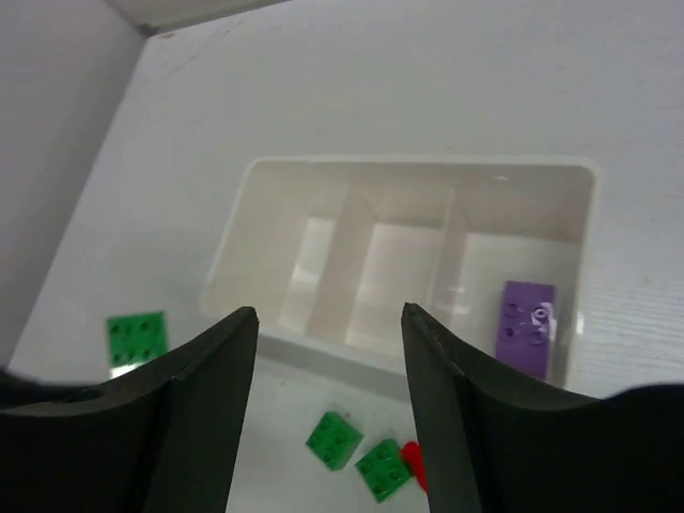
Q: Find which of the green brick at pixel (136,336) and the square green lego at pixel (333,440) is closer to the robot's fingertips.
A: the green brick
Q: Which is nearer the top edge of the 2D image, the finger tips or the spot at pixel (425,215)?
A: the spot at pixel (425,215)
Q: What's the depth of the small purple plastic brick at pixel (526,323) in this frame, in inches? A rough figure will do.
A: 11 inches
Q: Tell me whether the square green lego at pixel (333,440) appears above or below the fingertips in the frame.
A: below
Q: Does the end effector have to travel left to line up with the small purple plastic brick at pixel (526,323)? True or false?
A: false
